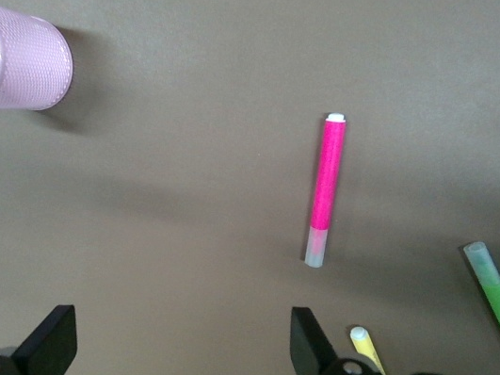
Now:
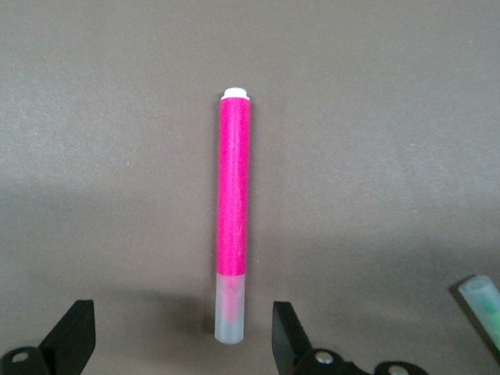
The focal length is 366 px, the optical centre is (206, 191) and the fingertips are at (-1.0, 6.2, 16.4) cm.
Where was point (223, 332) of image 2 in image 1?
[310, 260]
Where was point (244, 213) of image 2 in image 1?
[332, 193]
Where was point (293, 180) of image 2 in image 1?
[367, 173]
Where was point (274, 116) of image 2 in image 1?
[360, 130]
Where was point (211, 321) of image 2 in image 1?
[303, 253]
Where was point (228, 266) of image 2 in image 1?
[318, 224]
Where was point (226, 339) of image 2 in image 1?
[311, 264]
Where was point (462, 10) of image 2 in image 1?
out of view
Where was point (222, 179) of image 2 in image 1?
[321, 172]
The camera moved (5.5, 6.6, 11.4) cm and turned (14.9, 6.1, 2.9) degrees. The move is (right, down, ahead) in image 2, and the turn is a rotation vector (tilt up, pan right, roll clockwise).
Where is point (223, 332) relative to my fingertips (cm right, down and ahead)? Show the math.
In image 1: (310, 260)
Lens distortion: small
With the camera's turn undone = (310, 260) rotated by (-14.9, -6.1, -2.9) degrees = (282, 358)
Parallax in x = 282 - 223 = 59 px
Pixels from centre = 282 - 206 = 76 px
Depth = (focal length · move right - pixels from centre · move ahead) / parallax = (366 · 5.5 - 76 · 11.4) / 59 = (2013 - 866.4) / 59 = 1146.6 / 59 = 19.4 cm
Right of the camera = (x - centre x) · depth / focal length = (223 - 206) · 19.4 / 366 = 0.9 cm
Down from the camera = (y - centre y) · depth / focal length = (332 - 191) · 19.4 / 366 = 7.5 cm
From the fingertips = (right, down, depth) - fingertips = (0.9, 7.5, 19.4) - (-1.0, 6.2, 16.4) = (1.9, 1.3, 3.0) cm
Between the fingers? no
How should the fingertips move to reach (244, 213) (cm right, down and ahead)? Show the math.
In image 1: (332, 193)
Lens distortion: small
With the camera's turn undone = (332, 193) rotated by (-14.9, -6.1, -2.9) degrees = (295, 283)
Parallax in y = 283 - 213 = 70 px
Pixels from centre = 283 - 191 = 92 px
Depth = (focal length · move down - pixels from centre · move ahead) / parallax = (366 · 6.6 - 92 · 11.4) / 70 = (2415.6 - 1048.8) / 70 = 1366.8 / 70 = 19.5 cm
Right of the camera = (x - centre x) · depth / focal length = (244 - 206) · 19.5 / 366 = 2.0 cm
Down from the camera = (y - centre y) · depth / focal length = (213 - 191) · 19.5 / 366 = 1.2 cm
From the fingertips = (right, down, depth) - fingertips = (2.0, 1.2, 19.5) - (-1.0, 6.2, 16.4) = (3.0, -5.0, 3.1) cm
Between the fingers? no
